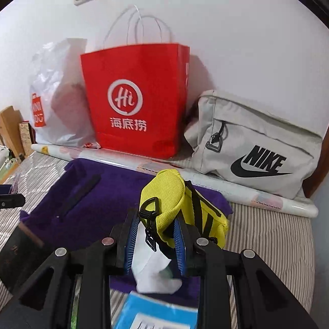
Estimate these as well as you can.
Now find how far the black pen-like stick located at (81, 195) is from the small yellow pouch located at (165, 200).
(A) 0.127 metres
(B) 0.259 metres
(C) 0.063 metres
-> B
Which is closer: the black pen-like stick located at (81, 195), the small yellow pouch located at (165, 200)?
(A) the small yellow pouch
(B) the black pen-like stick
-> A
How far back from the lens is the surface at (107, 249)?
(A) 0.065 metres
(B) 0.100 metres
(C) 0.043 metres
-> A
